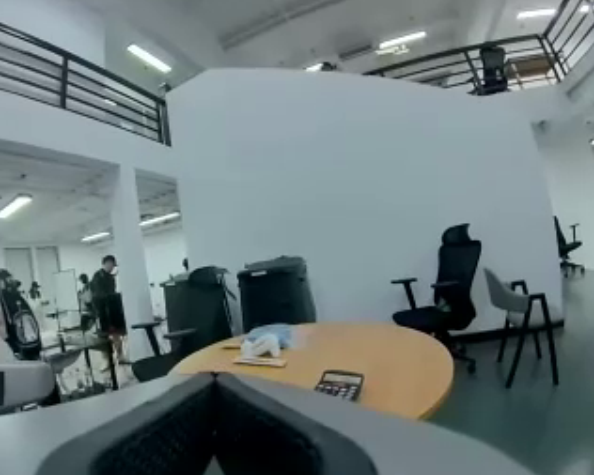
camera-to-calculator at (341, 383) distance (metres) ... 0.73
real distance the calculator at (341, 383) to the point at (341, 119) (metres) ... 2.51
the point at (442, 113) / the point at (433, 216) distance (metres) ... 0.96
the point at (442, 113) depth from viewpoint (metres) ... 2.51
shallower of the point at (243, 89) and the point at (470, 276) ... point at (470, 276)
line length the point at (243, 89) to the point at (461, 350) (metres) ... 3.27
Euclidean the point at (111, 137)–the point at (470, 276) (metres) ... 3.38
